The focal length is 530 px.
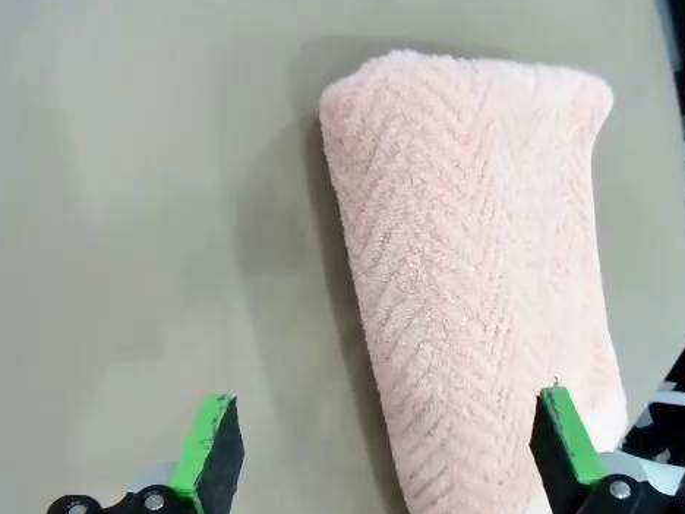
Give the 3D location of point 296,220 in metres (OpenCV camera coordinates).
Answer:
(-0.021, -0.016, 0.237)

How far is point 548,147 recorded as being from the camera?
258 millimetres

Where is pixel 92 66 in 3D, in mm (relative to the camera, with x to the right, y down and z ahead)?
(-95, -71, 177)

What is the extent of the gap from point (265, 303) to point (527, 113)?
0.493 feet

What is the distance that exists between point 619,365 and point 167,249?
1.513ft

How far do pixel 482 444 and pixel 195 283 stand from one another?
138 millimetres

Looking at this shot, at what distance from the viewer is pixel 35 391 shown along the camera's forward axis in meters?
0.163

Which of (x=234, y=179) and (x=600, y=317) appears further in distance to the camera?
(x=600, y=317)

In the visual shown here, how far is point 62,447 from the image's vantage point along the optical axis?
0.167 metres

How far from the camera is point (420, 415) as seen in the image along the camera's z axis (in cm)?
21.6

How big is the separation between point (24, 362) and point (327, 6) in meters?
0.210

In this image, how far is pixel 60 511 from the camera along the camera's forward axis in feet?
0.310

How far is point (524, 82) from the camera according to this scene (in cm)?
23.4

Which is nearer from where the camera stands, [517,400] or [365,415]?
[517,400]

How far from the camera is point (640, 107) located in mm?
537

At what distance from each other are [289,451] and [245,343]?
0.056 m

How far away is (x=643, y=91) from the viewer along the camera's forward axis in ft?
1.794

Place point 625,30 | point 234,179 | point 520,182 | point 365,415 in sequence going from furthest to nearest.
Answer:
point 625,30, point 365,415, point 520,182, point 234,179

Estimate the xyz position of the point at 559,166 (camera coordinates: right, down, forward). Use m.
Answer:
(0.118, -0.050, 0.270)

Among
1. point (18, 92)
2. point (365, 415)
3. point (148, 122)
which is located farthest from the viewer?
point (365, 415)

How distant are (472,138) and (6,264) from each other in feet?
0.602

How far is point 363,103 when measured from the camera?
200 mm

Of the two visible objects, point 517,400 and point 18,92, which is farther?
point 517,400
